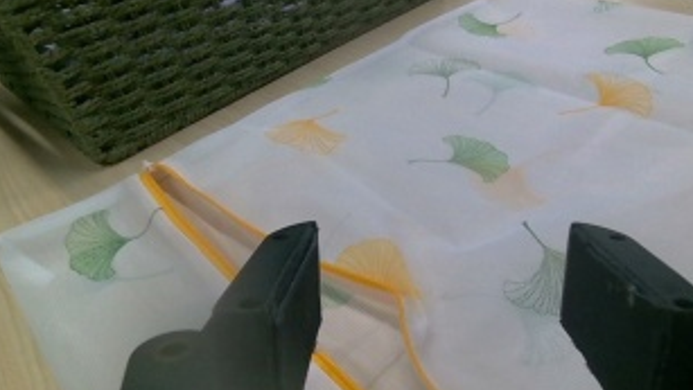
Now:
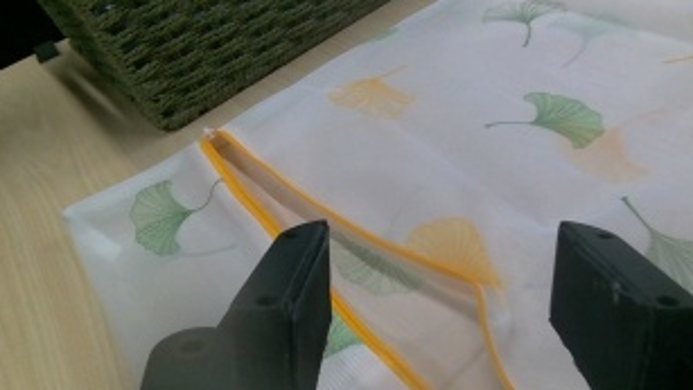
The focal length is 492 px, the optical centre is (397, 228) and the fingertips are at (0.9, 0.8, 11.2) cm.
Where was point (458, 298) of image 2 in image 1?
[382, 308]
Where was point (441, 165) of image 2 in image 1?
[368, 195]
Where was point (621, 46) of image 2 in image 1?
[524, 99]
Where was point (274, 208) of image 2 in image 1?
[212, 235]
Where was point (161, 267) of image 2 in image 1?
[96, 291]
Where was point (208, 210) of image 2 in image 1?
[146, 238]
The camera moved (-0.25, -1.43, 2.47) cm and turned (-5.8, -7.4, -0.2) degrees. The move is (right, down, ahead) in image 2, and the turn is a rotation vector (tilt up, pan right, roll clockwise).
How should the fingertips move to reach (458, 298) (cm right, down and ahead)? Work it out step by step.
Match in image 1: (382, 308)
Lens distortion: small
With the camera's turn undone = (382, 308) rotated by (5.8, 7.4, 0.2) degrees = (445, 258)
Parallax in y = 258 - 298 = -40 px
Pixels from centre = 258 - 228 = 30 px
Depth = (focal length * move down - pixels from centre * move ahead) / parallax = (492 * (-1.43) - 30 * 2.47) / (-40) = (-703.56 - 74.1) / (-40) = -777.66 / (-40) = 19.4 cm
Right of the camera = (x - centre x) * depth / focal length = (458 - 397) * 19.4 / 492 = 2.4 cm
Down from the camera = (y - centre y) * depth / focal length = (298 - 228) * 19.4 / 492 = 2.8 cm
From the fingertips = (right, down, depth) - fingertips = (2.4, 2.8, 19.4) - (0.9, 0.8, 11.2) = (1.5, 2.0, 8.2) cm
Between the fingers? no
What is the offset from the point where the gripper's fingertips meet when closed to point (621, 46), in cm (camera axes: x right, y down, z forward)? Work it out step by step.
Match in image 1: (524, 99)
Lens distortion: small, but the parallax is too slight for a reliable depth
Estimated depth ≈ 29.0 cm
Right of the camera ≈ 13.4 cm
Down from the camera ≈ -10.9 cm
From the fingertips = (right, down, depth) - fingertips = (13.4, -10.9, 29.0) - (0.9, 0.8, 11.2) = (12.5, -11.7, 17.8) cm
Between the fingers? no
